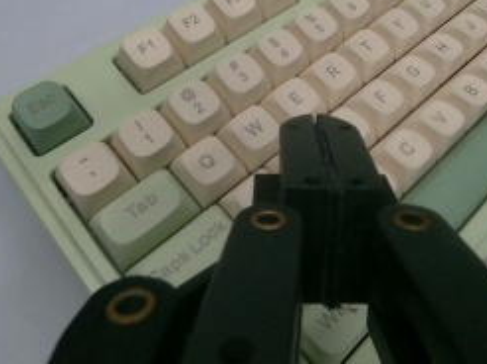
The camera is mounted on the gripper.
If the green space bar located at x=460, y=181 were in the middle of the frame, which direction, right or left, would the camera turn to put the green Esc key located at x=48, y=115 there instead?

left

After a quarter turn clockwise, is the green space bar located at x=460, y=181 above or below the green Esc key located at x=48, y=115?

below

